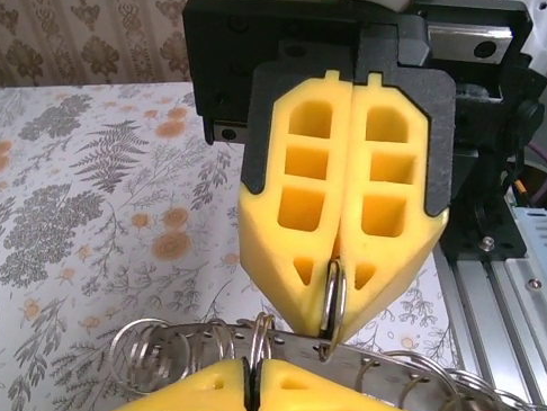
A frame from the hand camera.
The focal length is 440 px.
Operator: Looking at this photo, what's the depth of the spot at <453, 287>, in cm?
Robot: 39.5 cm
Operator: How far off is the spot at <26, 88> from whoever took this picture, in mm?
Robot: 713 mm
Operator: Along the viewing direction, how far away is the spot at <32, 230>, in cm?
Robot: 46.4 cm
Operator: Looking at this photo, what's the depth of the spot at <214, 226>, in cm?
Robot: 45.7 cm
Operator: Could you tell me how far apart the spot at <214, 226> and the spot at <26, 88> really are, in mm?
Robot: 488 mm
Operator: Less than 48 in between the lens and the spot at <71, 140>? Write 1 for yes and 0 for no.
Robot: 1
